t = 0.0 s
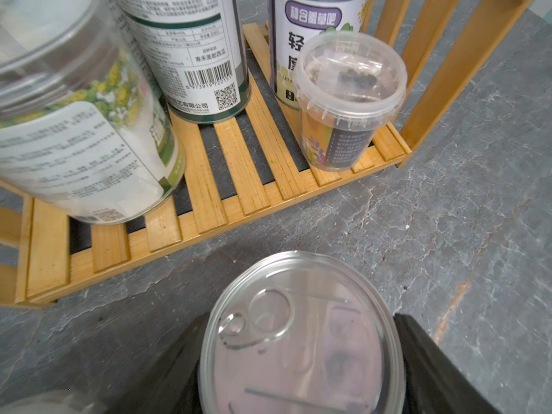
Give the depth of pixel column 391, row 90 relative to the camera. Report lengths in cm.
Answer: approximately 13.0 centimeters
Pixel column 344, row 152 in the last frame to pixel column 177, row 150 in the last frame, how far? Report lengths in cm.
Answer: approximately 11.6 centimeters
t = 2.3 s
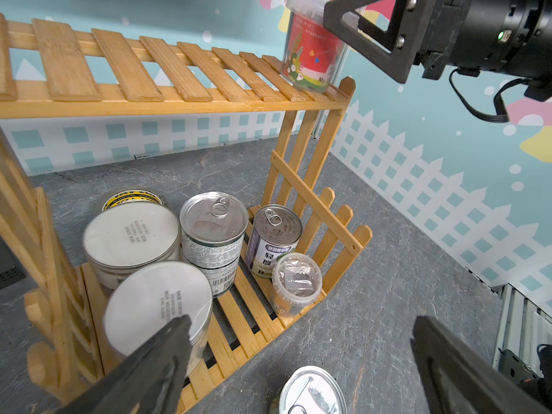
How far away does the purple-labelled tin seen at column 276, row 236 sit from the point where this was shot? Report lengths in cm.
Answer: approximately 33.1 centimeters
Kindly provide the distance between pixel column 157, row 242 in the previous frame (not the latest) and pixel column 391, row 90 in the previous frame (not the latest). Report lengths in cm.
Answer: approximately 17.1 centimeters
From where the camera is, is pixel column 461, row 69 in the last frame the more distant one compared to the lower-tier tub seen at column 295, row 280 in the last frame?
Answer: no
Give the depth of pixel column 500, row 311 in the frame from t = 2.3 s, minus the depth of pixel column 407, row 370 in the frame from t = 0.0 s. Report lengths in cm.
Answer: 39.8 centimeters
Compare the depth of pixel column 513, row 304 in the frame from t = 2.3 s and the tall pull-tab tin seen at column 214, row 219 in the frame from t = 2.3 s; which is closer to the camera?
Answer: the tall pull-tab tin seen at column 214, row 219 in the frame from t = 2.3 s
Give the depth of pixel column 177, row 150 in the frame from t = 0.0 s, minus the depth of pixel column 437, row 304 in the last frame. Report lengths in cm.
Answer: -27.4 centimeters
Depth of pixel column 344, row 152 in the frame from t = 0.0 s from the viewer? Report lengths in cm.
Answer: approximately 15.4 centimeters
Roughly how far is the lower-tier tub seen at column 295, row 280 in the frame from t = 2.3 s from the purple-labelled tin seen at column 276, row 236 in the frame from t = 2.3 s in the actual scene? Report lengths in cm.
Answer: approximately 6.2 centimeters
